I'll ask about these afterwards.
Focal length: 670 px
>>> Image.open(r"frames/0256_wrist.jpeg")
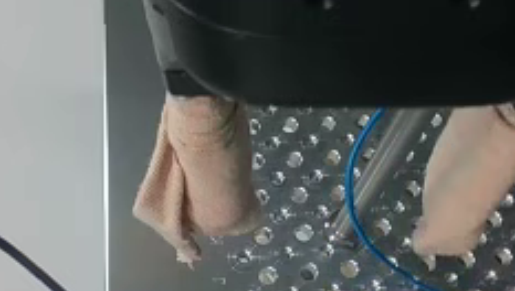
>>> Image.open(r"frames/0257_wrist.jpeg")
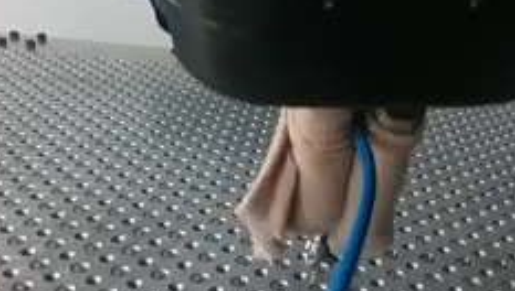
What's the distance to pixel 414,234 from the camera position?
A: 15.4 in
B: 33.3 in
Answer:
A
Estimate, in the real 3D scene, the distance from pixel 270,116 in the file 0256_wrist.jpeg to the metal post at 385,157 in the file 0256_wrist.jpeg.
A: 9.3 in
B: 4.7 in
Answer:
B
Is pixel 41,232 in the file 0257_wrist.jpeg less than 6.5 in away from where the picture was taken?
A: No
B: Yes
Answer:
A
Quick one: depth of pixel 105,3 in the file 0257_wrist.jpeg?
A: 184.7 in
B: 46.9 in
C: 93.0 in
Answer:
B
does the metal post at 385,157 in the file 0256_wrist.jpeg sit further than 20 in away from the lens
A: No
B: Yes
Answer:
A
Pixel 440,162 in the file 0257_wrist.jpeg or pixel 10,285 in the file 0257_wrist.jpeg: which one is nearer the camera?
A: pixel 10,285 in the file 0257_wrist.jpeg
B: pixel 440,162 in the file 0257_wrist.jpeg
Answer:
A
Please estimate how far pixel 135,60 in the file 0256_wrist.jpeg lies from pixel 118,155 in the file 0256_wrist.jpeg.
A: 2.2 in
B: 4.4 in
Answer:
A
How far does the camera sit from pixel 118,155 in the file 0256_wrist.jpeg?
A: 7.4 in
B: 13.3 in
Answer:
B
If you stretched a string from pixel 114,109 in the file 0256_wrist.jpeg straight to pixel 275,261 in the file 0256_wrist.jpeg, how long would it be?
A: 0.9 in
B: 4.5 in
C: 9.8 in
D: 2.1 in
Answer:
B
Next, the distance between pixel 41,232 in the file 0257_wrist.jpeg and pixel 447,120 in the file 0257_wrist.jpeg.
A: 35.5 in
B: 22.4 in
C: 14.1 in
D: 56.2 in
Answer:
C
